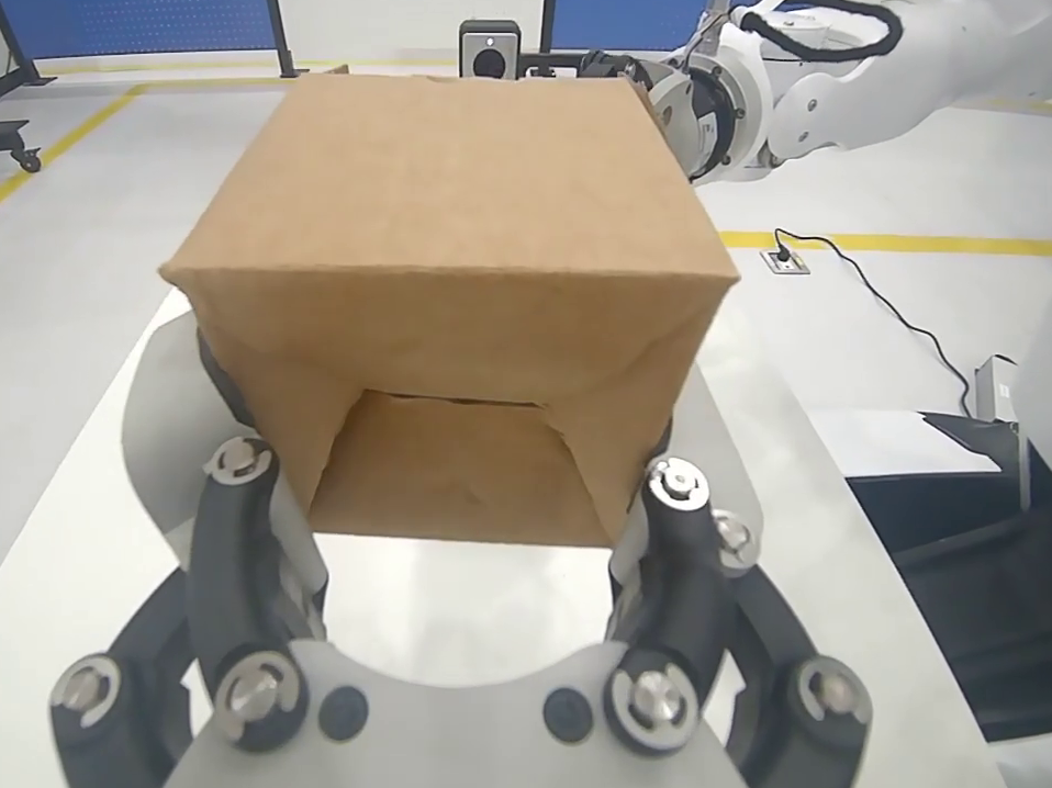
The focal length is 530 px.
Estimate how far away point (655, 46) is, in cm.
292.6
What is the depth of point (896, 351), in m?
1.412
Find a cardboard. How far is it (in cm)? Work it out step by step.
Position in the image: (457, 296)
Endpoints: (194, 304), (713, 314)
Size in pixels = √((713 − 194)² + (314 − 304)²) = 519 px
Actual size ≈ 7.7 cm
Distance from the camera = focal length × actual size / size in pixels = 530 × 7.7 / 519 = 7.9 cm
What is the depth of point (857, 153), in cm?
232.4
